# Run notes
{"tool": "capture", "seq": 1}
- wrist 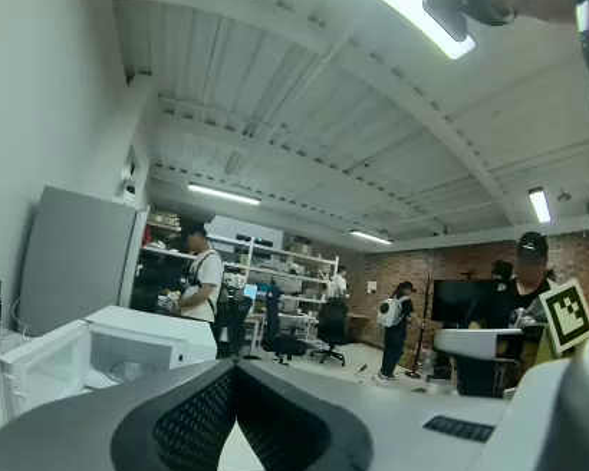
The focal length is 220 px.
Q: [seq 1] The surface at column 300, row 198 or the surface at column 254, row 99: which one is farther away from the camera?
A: The surface at column 300, row 198
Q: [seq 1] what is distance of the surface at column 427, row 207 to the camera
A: 3.82 m
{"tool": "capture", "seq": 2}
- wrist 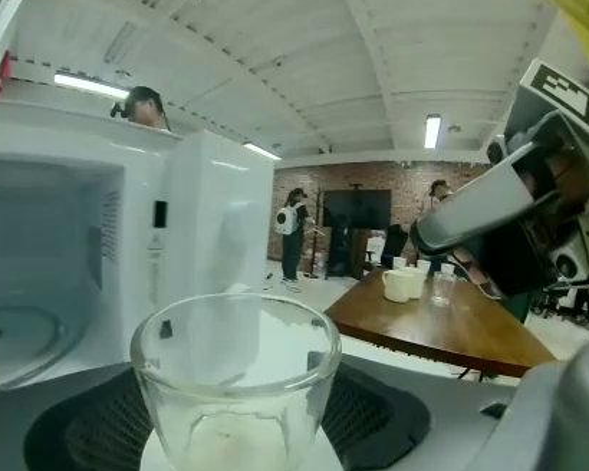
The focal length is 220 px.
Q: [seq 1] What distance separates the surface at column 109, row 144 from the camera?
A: 1.24 m
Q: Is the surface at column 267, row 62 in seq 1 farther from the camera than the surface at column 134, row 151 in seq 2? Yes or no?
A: Yes
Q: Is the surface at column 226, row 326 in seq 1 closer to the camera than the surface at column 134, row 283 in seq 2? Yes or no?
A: No
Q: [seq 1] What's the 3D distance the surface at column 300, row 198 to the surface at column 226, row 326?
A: 2.88 m
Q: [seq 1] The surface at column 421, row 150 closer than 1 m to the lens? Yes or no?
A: No
